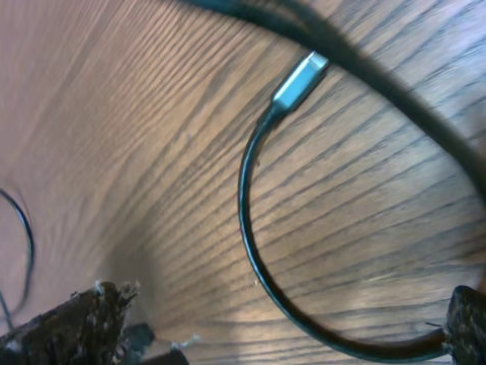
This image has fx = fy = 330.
In the tool frame, the silver plug at column 299, row 82's up/down displacement from the approach line is five centimetres up.
For the fingertips to be even with the silver plug at column 299, row 82, the arm must advance seven centimetres.
